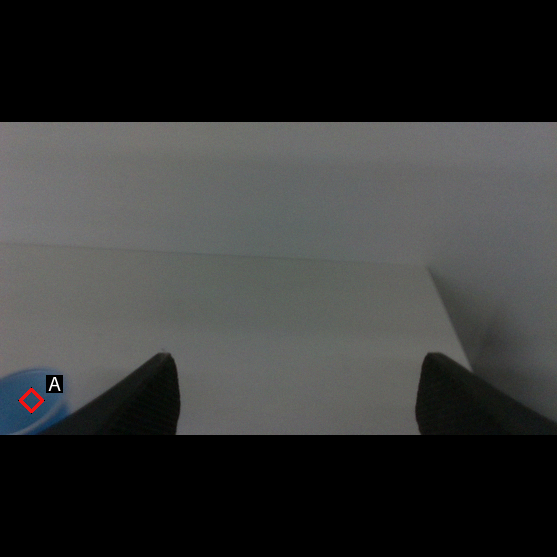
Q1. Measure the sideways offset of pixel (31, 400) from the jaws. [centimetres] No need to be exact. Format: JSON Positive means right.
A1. {"right_cm": -22}

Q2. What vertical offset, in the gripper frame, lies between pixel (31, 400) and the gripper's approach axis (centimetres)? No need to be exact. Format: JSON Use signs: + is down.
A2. {"down_cm": 15}

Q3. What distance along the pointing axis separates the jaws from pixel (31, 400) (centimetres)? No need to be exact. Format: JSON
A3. {"estimate_cm": 18}

